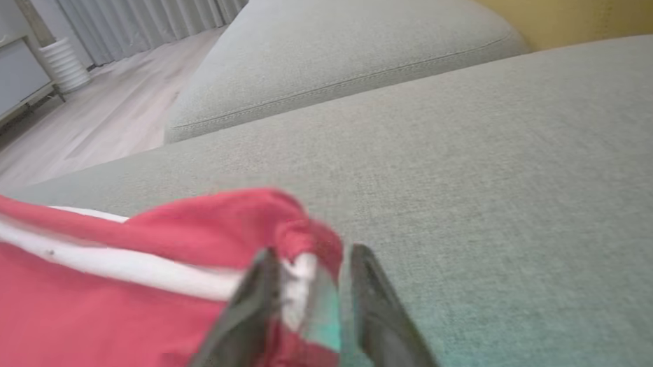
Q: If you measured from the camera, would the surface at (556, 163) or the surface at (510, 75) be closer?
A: the surface at (556, 163)
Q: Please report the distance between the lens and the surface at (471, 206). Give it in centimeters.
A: approximately 16.6 cm
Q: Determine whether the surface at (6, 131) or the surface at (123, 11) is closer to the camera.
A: the surface at (6, 131)
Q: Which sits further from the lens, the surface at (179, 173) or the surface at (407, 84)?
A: the surface at (407, 84)
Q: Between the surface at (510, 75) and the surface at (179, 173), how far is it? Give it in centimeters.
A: approximately 26.8 cm
